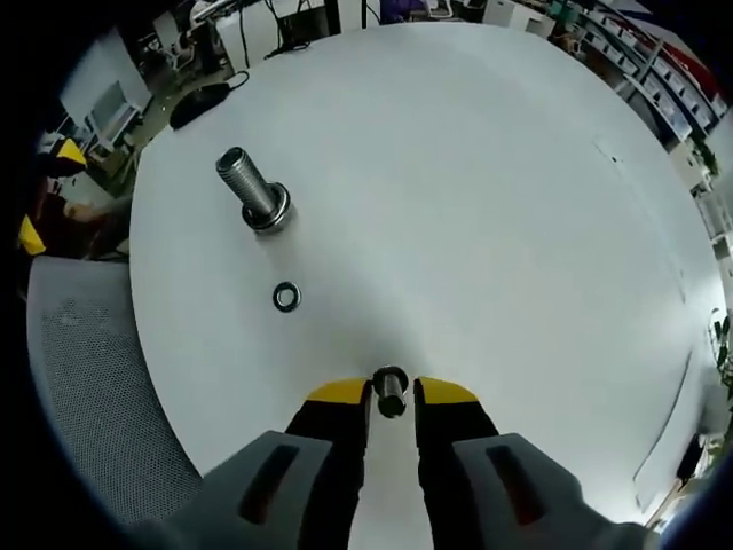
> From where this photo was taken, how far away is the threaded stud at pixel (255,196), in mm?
124 mm.
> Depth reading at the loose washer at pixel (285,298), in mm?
144 mm.
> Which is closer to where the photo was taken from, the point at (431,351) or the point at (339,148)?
The point at (431,351).
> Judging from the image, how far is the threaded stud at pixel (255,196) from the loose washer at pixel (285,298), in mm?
66 mm.
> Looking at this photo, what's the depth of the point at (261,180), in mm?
121 mm.
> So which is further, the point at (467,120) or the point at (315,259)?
The point at (467,120).
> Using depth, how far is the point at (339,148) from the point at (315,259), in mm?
99 mm.
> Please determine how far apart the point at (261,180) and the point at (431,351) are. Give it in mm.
142 mm.
